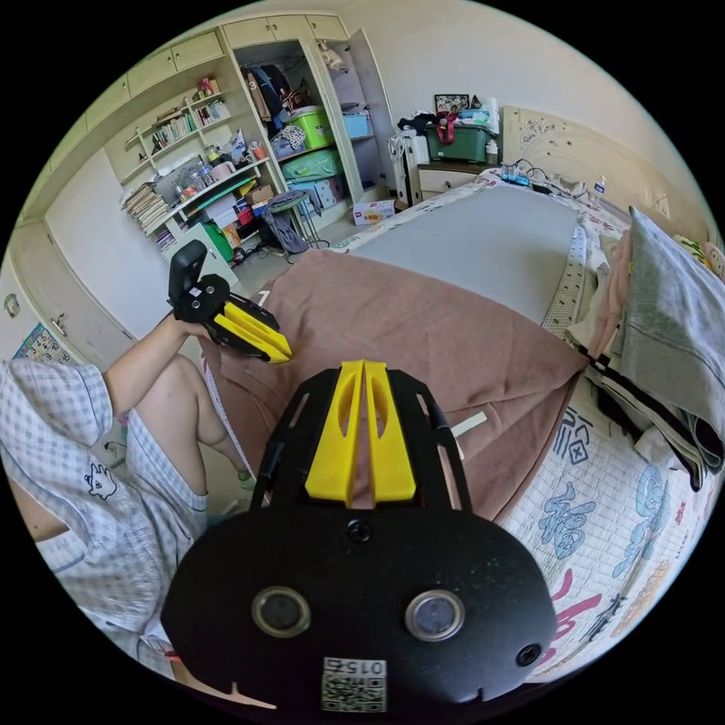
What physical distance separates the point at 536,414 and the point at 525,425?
0.078 ft

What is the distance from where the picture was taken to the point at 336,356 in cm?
27.4

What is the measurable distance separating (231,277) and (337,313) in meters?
2.089

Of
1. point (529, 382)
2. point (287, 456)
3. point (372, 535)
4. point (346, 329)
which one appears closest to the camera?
point (372, 535)

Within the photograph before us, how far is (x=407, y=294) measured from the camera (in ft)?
1.094

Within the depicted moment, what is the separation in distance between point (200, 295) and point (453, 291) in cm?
37.3

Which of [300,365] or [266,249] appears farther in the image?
[266,249]

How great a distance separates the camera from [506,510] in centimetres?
17.0

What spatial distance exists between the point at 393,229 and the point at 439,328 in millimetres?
463

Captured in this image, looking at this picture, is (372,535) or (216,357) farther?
(216,357)

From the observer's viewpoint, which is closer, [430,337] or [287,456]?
[287,456]

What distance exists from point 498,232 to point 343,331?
561 millimetres

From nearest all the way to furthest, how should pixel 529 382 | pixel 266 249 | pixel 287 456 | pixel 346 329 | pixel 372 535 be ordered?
1. pixel 372 535
2. pixel 287 456
3. pixel 529 382
4. pixel 346 329
5. pixel 266 249

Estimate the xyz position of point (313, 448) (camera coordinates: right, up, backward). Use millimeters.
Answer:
(-18, -29, -72)

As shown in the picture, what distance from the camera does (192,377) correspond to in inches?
15.41

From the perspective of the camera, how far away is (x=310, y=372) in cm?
27.3

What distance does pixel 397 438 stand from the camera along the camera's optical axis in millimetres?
76

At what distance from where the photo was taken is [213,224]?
150.5 centimetres

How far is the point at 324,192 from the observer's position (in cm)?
185.2

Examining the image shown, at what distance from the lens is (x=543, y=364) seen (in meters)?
0.224

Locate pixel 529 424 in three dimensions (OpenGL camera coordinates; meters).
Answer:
(0.203, -0.069, -0.210)

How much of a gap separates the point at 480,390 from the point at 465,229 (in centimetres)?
53.2

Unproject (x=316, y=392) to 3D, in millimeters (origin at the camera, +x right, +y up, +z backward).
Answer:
(-22, -11, -96)
